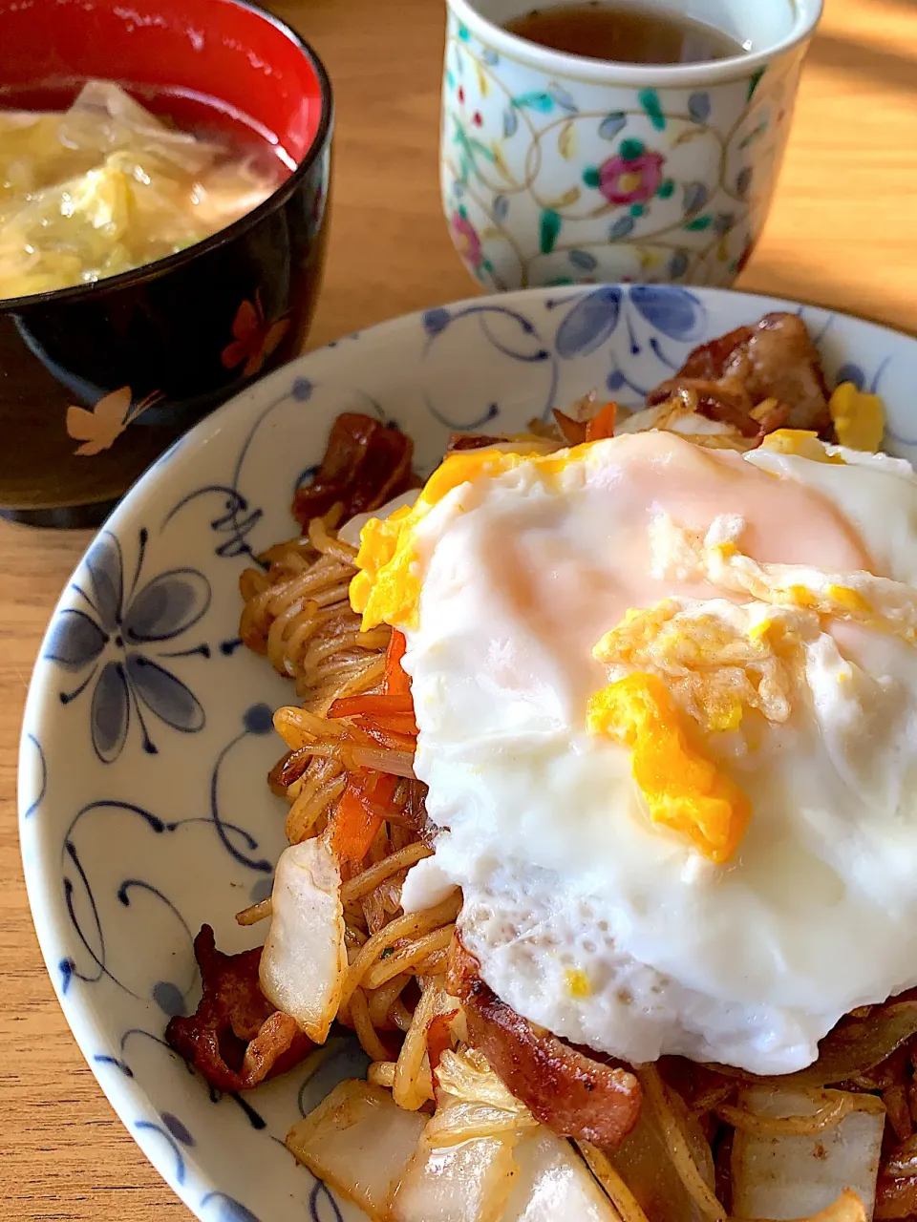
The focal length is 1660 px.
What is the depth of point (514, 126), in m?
0.451
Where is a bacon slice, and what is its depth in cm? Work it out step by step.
Location: (544, 1064)
Endpoints: (449, 979), (625, 1135)
Span in pixels = sqrt((625 - 449)^2 + (1135 - 979)^2) = 235 px
Real span ≈ 4.7 cm
Depth = focal length * real span / span in pixels = 1660 * 4.7 / 235 = 33.2 cm
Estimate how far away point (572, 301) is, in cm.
47.0
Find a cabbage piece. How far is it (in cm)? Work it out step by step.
Location: (306, 937)
Endpoints: (306, 1033), (309, 840)
Span in pixels = sqrt((309 - 306)^2 + (1033 - 840)^2) = 193 px
Real span ≈ 4.3 cm
Depth = focal length * real span / span in pixels = 1660 * 4.3 / 193 = 37.0 cm
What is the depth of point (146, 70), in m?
0.488
